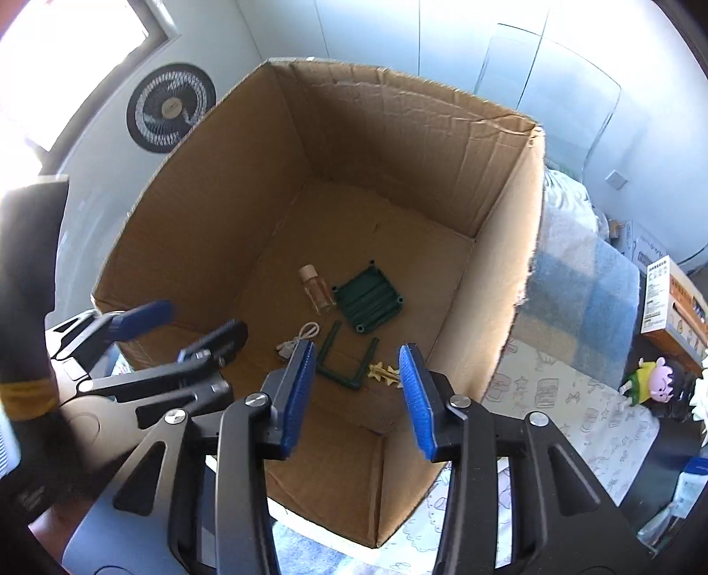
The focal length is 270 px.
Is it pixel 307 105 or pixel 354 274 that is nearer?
pixel 307 105

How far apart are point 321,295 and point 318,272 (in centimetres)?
3.8

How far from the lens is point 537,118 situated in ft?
2.506

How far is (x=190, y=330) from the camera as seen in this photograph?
0.288 metres

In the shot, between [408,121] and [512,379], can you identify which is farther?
[512,379]

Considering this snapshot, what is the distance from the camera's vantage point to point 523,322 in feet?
1.019

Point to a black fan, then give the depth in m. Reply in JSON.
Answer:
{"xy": [170, 105], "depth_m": 0.419}

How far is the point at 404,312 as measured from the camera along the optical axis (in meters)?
0.324

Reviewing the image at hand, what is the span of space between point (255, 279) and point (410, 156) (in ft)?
0.832

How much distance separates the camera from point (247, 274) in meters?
0.359

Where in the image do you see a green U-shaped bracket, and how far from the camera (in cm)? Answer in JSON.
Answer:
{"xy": [340, 380], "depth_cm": 30.3}

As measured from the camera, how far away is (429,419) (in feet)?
0.236

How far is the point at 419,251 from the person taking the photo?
1.127ft

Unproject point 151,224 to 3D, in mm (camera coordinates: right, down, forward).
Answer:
(-182, -49, 189)

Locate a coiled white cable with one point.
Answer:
(298, 338)

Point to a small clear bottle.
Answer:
[317, 288]

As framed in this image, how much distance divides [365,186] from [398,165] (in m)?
0.082

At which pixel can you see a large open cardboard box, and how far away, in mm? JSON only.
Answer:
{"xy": [212, 212], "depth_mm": 256}

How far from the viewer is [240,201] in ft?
0.945

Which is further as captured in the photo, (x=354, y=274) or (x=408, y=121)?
(x=354, y=274)

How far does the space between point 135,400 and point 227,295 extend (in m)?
0.269

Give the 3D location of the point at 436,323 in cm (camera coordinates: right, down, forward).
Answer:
(9.8, 5.3, 31.6)
